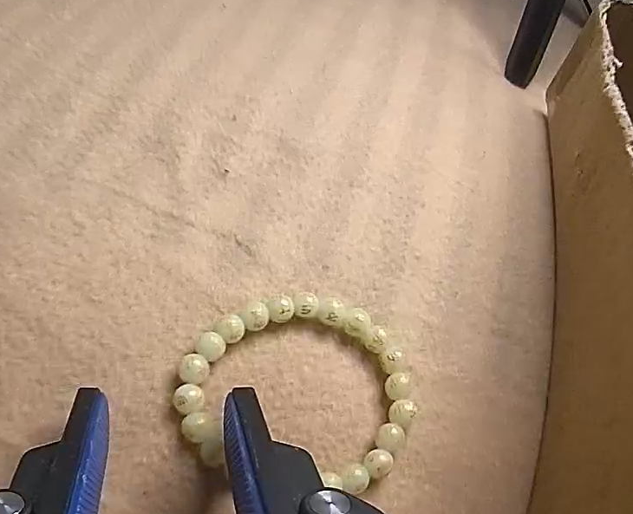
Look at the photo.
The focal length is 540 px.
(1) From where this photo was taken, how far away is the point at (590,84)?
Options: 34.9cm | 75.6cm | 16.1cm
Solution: 16.1cm
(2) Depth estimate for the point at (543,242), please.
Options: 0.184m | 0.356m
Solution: 0.184m
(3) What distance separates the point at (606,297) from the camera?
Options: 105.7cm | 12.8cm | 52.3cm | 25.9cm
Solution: 12.8cm
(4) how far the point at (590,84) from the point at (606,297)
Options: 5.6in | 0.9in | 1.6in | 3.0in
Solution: 3.0in
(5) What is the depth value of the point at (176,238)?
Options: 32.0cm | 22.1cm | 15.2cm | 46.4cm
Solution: 15.2cm
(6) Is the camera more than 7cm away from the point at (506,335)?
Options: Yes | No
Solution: Yes
